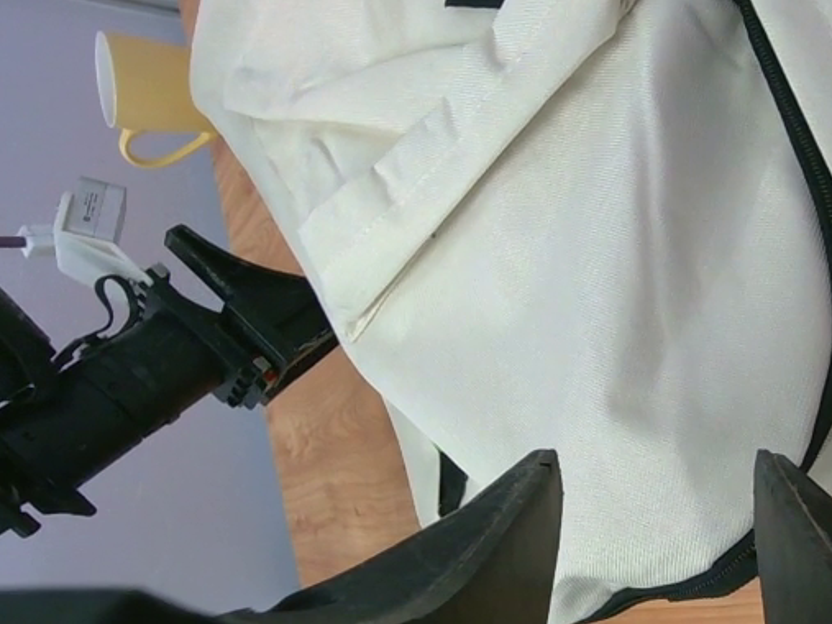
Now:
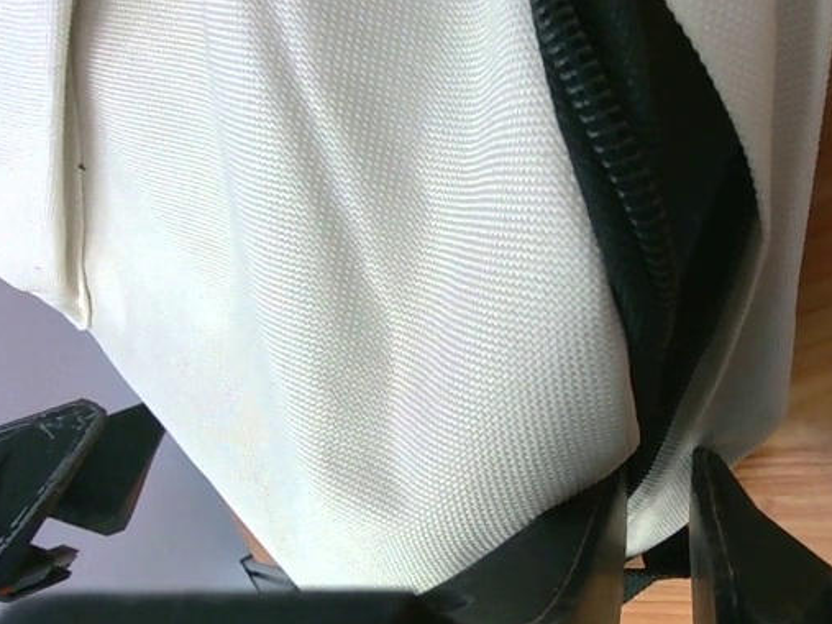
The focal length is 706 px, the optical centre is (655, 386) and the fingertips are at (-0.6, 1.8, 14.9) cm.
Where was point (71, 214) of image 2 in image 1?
[406, 264]
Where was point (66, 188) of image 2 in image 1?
[419, 247]
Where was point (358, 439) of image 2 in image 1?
[634, 396]
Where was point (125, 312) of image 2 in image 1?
[408, 329]
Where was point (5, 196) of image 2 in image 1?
[376, 244]
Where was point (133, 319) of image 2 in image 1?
[415, 333]
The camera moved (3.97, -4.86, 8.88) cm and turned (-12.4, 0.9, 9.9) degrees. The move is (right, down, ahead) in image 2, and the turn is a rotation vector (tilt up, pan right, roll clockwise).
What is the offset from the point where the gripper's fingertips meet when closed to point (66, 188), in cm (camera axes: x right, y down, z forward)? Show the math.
Same point in image 1: (419, 247)
Lens distortion: small
Without the rotation = (419, 247) rotated by (12.4, -0.9, -9.9) degrees = (356, 126)
Shift in x = 356 - 66 = 290 px
Pixels from centre = 356 - 655 = -299 px
Depth = (focal length · move right - pixels from centre · move ahead) / shift = (706 · 3.97 - (-299) · 8.88) / 290 = (2802.82 - (-2655.12)) / 290 = 5457.94 / 290 = 18.8 cm
Right of the camera ≈ -15.9 cm
Down from the camera ≈ -5.4 cm
Offset = (right, down, depth) - fingertips = (-15.9, -5.4, 18.8) - (-0.6, 1.8, 14.9) = (-15.3, -7.2, 3.9) cm
Between the fingers? no
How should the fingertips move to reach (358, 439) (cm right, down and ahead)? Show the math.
Same point in image 1: (634, 396)
Lens distortion: small
Without the rotation = (634, 396) rotated by (12.4, -0.9, -9.9) degrees = (611, 247)
Shift in x = 611 - 358 = 253 px
Pixels from centre = 611 - 655 = -44 px
Depth = (focal length · move right - pixels from centre · move ahead) / shift = (706 · 3.97 - (-44) · 8.88) / 253 = (2802.82 - (-390.72)) / 253 = 3193.54 / 253 = 12.6 cm
Right of the camera = (x - centre x) · depth / focal length = (358 - 655) · 12.6 / 706 = -5.3 cm
Down from the camera = (y - centre y) · depth / focal length = (439 - 386) · 12.6 / 706 = 0.9 cm
Offset = (right, down, depth) - fingertips = (-5.3, 0.9, 12.6) - (-0.6, 1.8, 14.9) = (-4.7, -0.9, -2.3) cm
Between the fingers? no
